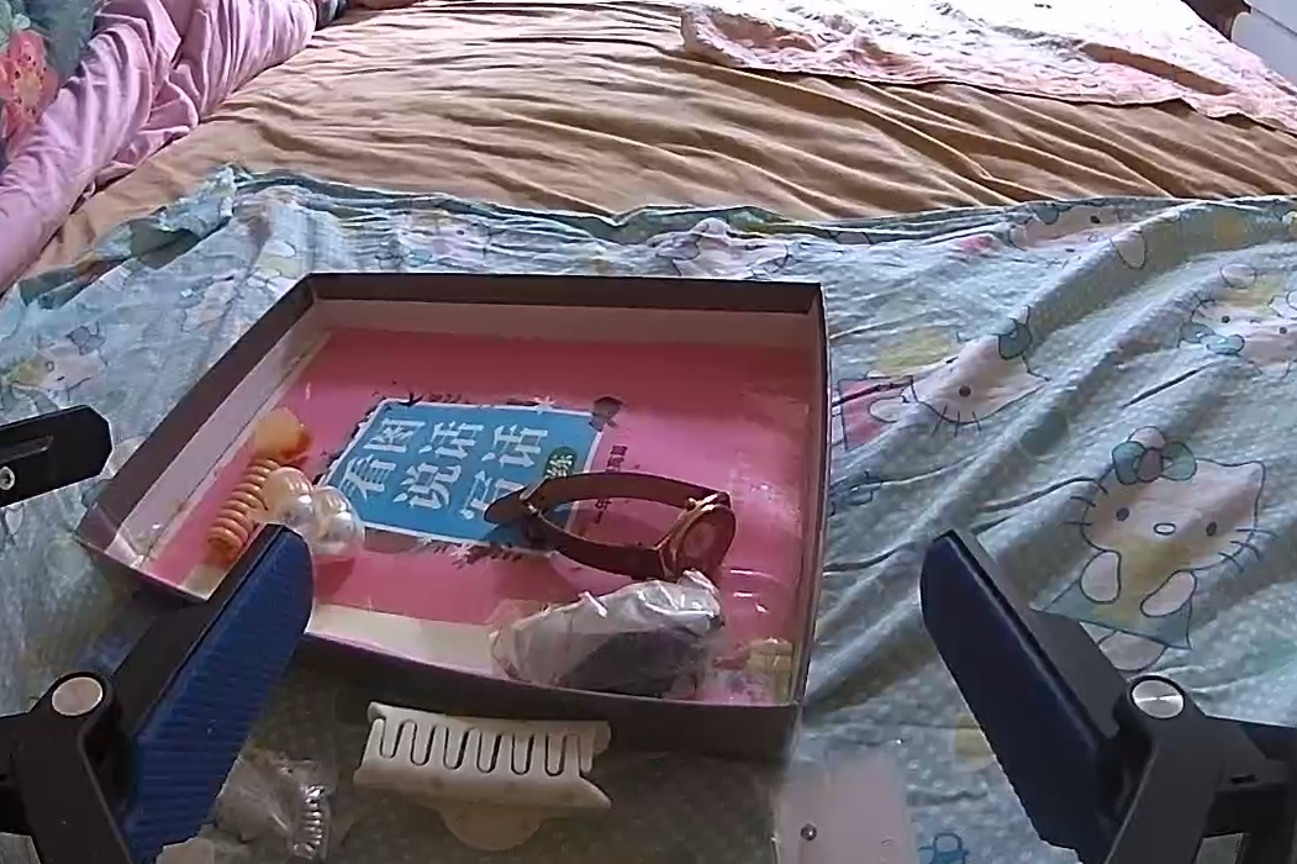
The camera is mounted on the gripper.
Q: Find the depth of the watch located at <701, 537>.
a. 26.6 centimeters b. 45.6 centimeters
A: a. 26.6 centimeters
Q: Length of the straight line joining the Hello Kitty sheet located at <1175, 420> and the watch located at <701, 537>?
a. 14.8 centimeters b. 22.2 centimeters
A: b. 22.2 centimeters
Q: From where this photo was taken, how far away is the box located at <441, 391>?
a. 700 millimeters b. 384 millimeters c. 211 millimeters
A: b. 384 millimeters
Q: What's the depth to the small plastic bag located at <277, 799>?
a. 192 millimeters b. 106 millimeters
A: a. 192 millimeters
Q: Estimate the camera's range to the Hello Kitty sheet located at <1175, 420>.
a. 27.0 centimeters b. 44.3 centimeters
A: a. 27.0 centimeters
